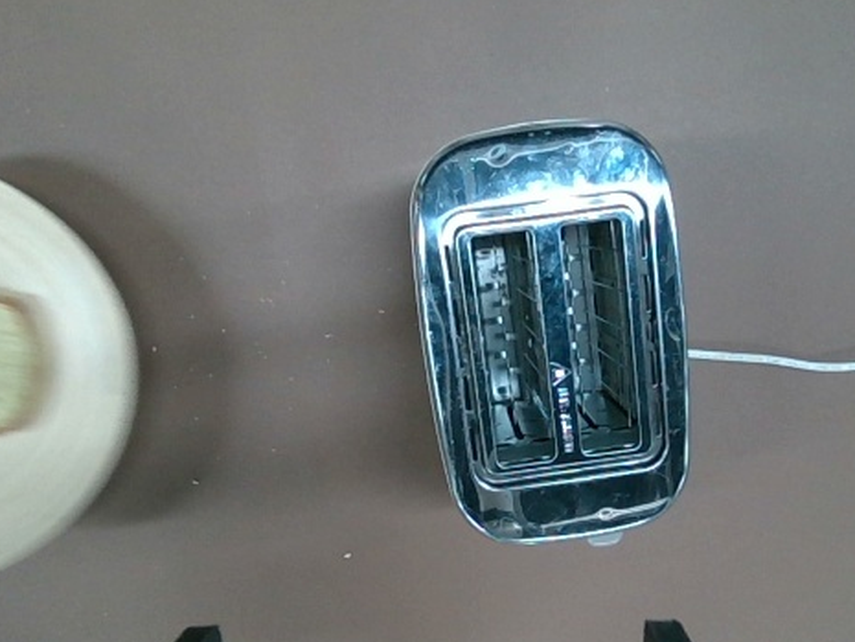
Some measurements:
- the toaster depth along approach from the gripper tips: 10.5 in.
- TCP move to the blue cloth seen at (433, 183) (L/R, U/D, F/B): No blue cloth visible.
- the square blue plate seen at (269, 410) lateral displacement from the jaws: Not in frame.
